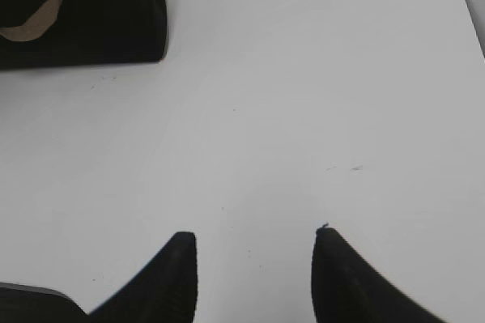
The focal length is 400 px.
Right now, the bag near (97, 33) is 38.9 centimetres from the gripper tips.
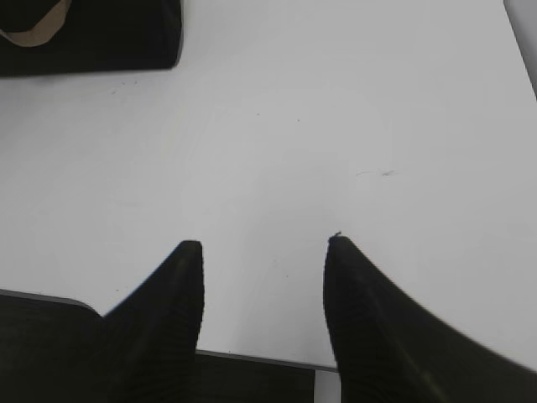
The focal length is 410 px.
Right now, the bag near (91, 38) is 39.7 centimetres from the gripper tips.
